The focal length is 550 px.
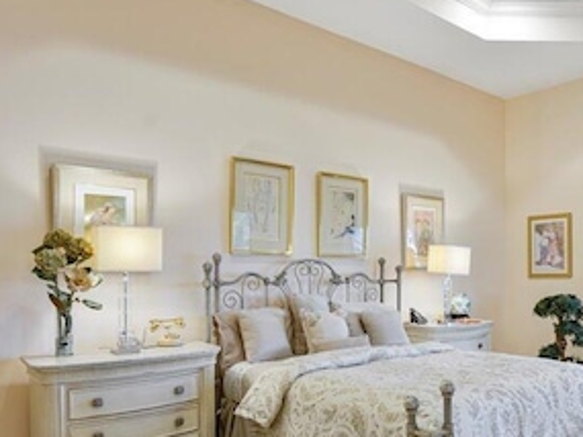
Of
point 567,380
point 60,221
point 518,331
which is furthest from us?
point 518,331

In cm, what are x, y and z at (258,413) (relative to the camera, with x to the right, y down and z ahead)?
(-17, 118, 334)

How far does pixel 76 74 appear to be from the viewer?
4090mm

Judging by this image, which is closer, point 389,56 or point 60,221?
point 60,221

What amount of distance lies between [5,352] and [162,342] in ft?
2.79

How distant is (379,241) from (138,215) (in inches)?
88.4

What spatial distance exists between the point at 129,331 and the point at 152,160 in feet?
3.97

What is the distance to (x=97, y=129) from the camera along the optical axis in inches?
162

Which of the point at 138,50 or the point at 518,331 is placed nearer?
the point at 138,50

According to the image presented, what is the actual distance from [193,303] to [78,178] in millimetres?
1130

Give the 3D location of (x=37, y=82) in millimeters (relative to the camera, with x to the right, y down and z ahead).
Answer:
(-1480, -810, 3964)

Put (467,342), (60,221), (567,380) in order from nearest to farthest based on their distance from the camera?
1. (567,380)
2. (60,221)
3. (467,342)

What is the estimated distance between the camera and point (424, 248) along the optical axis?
5.61 meters

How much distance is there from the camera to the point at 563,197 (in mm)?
5790

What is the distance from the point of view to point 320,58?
5.16m

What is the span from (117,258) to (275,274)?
1.38 m

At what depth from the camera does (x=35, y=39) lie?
13.1 feet

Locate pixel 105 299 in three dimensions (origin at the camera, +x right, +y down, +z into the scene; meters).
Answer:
(-1.18, 0.57, 4.04)

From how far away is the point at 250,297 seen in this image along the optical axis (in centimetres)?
458

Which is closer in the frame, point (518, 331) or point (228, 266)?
point (228, 266)

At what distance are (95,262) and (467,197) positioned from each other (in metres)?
3.98

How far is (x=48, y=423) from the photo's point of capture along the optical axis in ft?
10.7

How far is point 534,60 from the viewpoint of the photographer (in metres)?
5.38
